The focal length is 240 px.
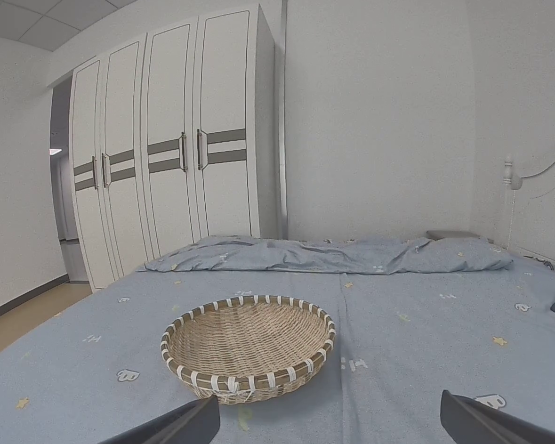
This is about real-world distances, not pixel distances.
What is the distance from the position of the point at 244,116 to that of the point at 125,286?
1076 millimetres

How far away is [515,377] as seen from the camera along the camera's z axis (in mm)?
222

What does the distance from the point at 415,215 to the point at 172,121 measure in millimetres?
1850

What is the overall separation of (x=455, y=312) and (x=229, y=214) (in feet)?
4.257

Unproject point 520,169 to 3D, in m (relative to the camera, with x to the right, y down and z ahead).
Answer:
(1.344, -0.391, 0.987)

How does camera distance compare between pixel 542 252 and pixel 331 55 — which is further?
pixel 331 55

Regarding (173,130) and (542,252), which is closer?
(542,252)

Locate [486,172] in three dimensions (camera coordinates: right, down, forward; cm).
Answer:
(148.3, -44.8, 139.6)

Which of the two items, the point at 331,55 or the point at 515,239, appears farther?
the point at 331,55

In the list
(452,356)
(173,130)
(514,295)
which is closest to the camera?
(452,356)

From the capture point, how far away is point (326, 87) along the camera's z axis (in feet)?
5.932

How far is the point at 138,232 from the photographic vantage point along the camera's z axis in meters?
1.659

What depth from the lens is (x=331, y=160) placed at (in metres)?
1.860

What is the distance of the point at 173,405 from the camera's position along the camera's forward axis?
292 mm

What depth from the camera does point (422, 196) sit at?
5.676 feet

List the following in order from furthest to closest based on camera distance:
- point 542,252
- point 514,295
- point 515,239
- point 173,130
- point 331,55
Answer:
point 331,55 > point 173,130 > point 515,239 > point 542,252 > point 514,295

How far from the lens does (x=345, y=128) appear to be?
71.40 inches

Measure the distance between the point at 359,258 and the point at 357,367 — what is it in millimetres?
575

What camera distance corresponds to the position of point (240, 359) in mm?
403

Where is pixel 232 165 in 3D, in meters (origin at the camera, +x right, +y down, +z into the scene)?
(-0.263, -0.332, 1.468)

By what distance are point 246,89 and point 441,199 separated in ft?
5.267

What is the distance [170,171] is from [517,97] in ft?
7.157

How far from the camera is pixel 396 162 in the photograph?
69.06 inches
